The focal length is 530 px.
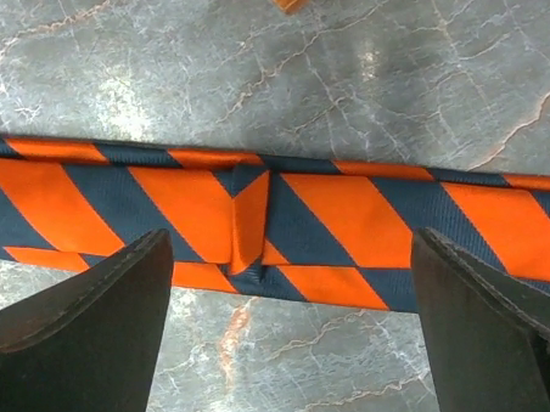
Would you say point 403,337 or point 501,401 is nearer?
point 501,401

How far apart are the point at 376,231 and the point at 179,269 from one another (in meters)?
0.08

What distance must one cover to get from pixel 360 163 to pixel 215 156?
5.4cm

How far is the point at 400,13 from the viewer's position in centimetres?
17.7

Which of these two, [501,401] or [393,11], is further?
[393,11]

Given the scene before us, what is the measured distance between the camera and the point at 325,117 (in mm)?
190

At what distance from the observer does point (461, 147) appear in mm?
190

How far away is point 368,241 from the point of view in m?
0.20

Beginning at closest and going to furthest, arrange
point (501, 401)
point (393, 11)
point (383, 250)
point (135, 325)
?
point (501, 401) → point (135, 325) → point (393, 11) → point (383, 250)

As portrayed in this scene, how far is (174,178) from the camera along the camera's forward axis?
7.61 inches

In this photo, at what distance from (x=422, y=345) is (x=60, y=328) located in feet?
0.56

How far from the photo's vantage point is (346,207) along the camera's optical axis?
194mm

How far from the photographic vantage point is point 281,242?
0.20m

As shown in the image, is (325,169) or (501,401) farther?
(325,169)

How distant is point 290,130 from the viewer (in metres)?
0.19

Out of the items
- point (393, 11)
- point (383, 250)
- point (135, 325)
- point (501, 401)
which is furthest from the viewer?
point (383, 250)

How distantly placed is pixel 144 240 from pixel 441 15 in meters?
0.12

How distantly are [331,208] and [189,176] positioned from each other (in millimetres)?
53

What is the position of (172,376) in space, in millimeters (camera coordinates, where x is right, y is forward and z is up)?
(-44, 231, -73)

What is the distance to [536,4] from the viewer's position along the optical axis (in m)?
0.17

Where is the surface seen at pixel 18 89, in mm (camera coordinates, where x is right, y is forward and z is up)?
(-94, 195, 43)

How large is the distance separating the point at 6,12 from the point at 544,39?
0.19m

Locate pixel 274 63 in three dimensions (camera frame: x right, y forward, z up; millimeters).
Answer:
(0, 185, 51)
